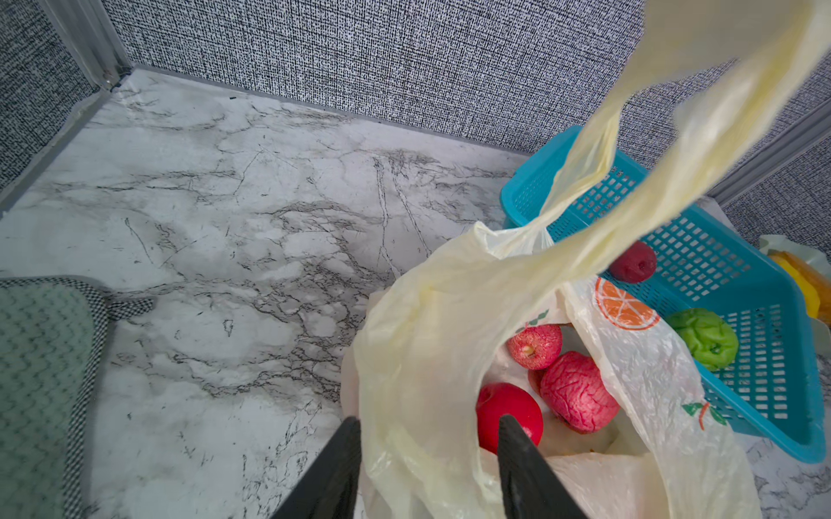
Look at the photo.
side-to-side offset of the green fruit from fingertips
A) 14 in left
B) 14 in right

B)

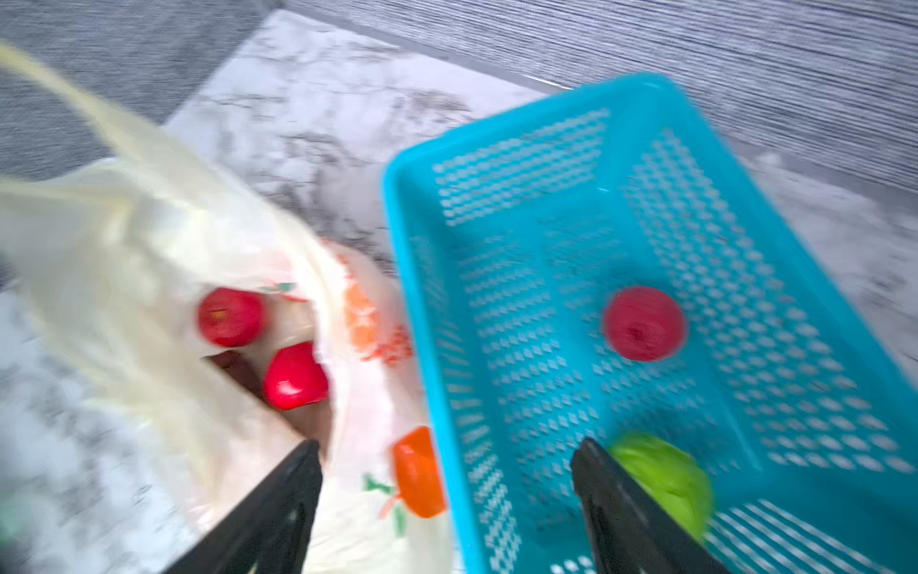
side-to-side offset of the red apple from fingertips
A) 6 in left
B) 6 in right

B)

